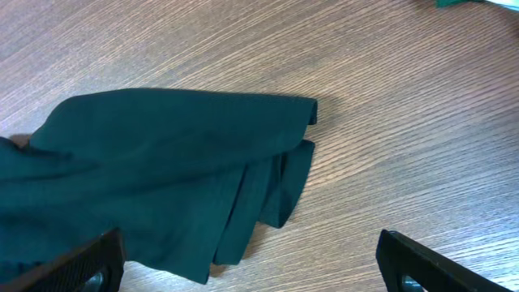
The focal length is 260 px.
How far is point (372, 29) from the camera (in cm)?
21.7
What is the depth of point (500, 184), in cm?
19.2
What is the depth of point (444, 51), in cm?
20.3
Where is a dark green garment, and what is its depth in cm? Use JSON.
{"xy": [173, 165], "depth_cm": 24.1}
